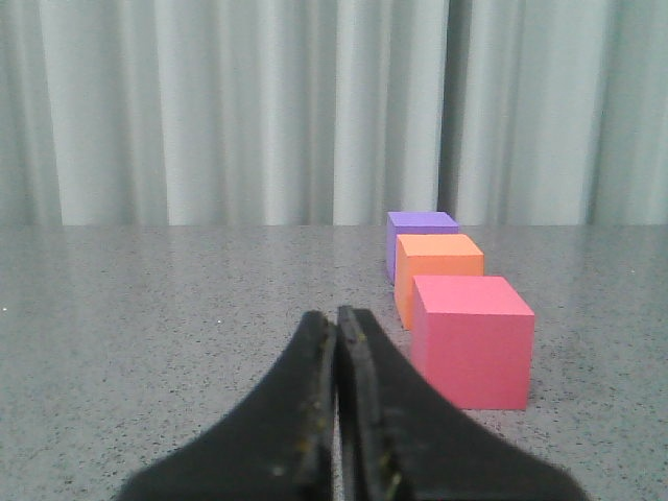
Distance from point (405, 402) to point (220, 111) in cm?
68.7 cm
Checking: how far is point (476, 251) from my camera right now in cm?
39.6 cm
Give me the range from the camera to point (405, 402). Use cm.
7.7 cm
Which is at less depth: point (627, 336) or point (390, 279)?
Point (627, 336)
depth of point (273, 399)
Use cm.
7.9 cm
Check whether the distance from the camera to point (378, 218) is below 100 cm. (yes/no)
Yes
how far away is point (220, 111) from the camera in this shot
Use cm.
71.5 cm
Please compute the straight-line distance between point (378, 218) and point (390, 279). Use cm.
24.5 cm
